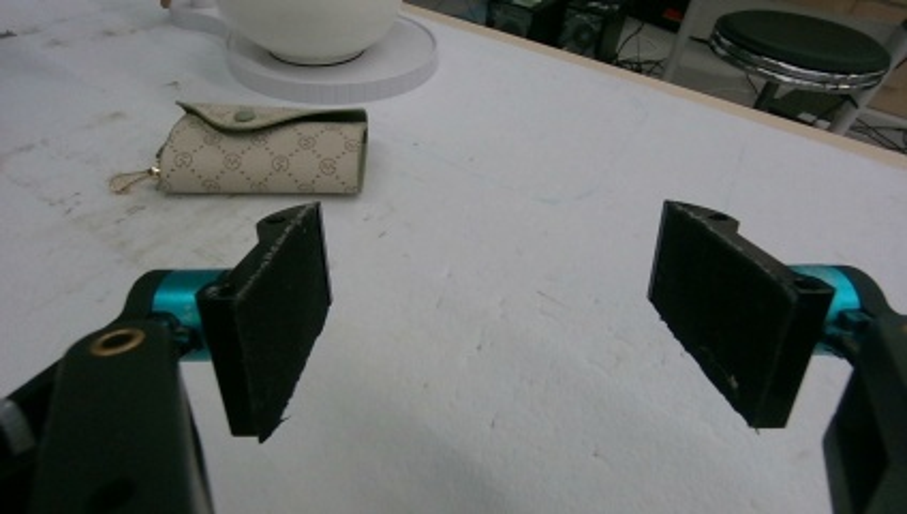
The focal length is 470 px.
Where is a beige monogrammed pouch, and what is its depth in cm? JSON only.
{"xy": [240, 148], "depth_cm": 23.6}
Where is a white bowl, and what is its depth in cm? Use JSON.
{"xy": [315, 33], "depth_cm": 30.5}
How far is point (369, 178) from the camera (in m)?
0.266
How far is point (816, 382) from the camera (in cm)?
18.7
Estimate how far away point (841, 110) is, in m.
1.501
